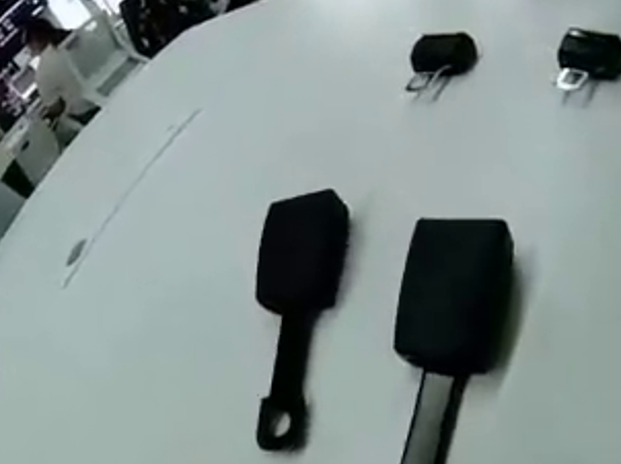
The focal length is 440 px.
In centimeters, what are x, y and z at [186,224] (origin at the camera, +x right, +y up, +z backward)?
(-11.8, 0.9, -40.3)

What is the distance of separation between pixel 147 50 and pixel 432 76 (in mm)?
2850

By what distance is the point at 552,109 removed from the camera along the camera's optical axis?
277 mm

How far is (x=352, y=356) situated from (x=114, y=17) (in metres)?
3.328

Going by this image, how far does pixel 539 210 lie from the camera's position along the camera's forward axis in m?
0.229

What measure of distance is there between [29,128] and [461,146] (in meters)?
3.009

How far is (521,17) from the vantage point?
0.384 meters

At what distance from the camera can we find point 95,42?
2.337 m

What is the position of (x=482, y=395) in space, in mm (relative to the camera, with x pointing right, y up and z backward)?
(79, -75, -181)

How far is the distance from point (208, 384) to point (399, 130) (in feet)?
0.776

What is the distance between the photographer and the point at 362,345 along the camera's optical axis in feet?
0.755

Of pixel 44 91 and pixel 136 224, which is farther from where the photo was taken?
pixel 44 91

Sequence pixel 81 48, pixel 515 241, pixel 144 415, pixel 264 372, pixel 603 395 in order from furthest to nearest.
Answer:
pixel 81 48, pixel 144 415, pixel 264 372, pixel 515 241, pixel 603 395

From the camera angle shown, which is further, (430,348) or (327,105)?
(327,105)

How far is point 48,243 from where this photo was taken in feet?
2.021

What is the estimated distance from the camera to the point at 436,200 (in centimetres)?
27.2

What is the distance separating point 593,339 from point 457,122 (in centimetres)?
19.7

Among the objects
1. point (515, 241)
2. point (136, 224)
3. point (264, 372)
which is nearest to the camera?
point (515, 241)

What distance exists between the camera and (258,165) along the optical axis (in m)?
0.405

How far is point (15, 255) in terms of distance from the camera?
0.708 meters

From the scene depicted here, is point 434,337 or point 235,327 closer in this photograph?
point 434,337

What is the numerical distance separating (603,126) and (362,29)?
35.7cm

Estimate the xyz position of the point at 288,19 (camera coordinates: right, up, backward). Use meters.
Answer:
(-0.048, 0.372, -0.699)
